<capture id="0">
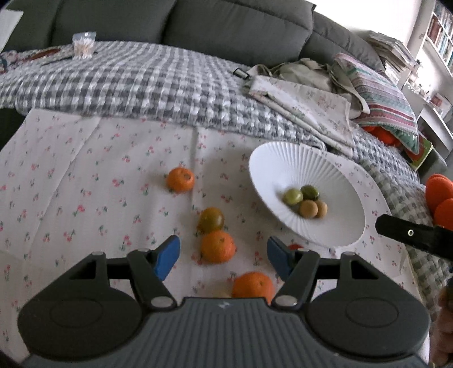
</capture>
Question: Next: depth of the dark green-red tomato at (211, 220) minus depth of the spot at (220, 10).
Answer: -15.6 inches

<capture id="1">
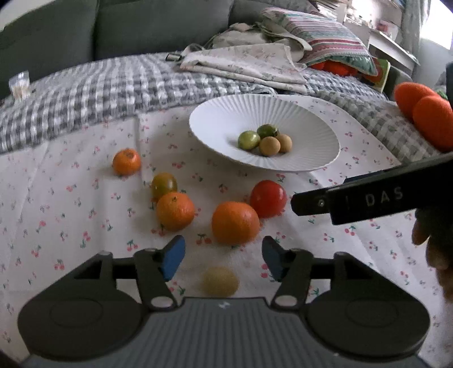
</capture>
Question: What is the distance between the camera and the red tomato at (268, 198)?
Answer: 8.0 inches

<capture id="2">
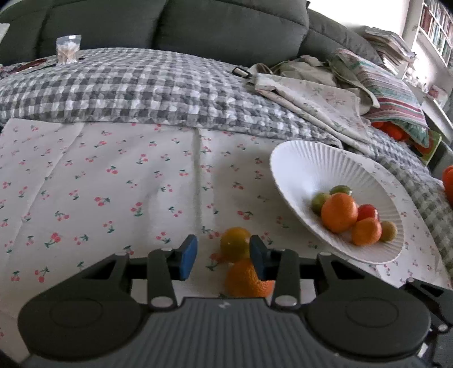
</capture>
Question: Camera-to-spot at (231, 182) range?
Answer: 10.3 inches

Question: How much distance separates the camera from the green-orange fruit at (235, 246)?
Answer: 6.5 inches

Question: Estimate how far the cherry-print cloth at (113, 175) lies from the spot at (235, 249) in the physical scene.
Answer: 6.3 inches

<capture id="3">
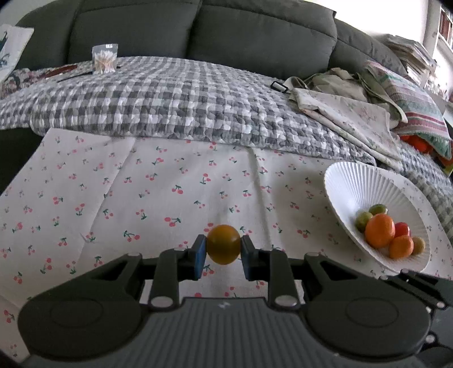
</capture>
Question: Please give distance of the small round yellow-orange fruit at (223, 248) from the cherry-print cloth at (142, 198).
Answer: 5.5 inches

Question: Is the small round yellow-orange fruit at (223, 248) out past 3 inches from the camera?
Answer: Yes

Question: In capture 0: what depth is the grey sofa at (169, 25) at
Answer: 26.2 inches

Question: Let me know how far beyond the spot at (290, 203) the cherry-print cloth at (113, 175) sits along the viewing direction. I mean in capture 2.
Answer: 1.2 inches

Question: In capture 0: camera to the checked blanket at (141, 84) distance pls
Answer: 14.3 inches

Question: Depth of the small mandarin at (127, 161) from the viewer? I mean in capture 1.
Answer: 9.3 inches

